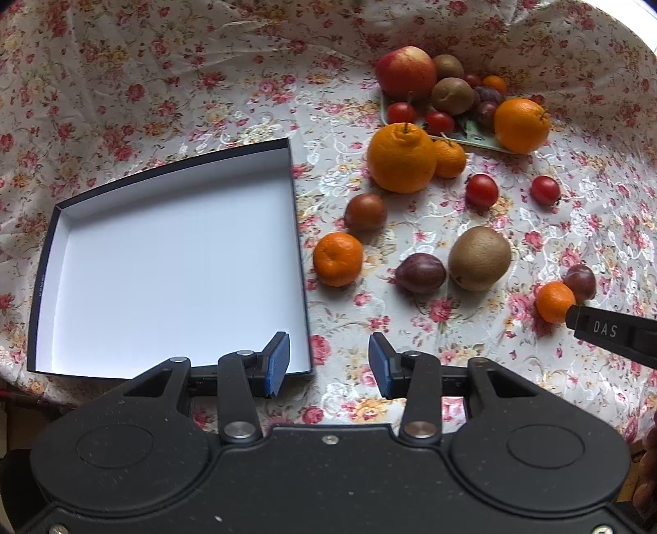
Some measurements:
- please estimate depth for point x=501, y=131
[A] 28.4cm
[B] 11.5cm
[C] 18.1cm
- [A] 28.4cm
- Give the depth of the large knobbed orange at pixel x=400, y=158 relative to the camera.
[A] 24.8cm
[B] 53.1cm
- [A] 24.8cm
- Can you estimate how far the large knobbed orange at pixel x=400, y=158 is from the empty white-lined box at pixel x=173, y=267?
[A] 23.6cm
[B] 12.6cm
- [A] 23.6cm
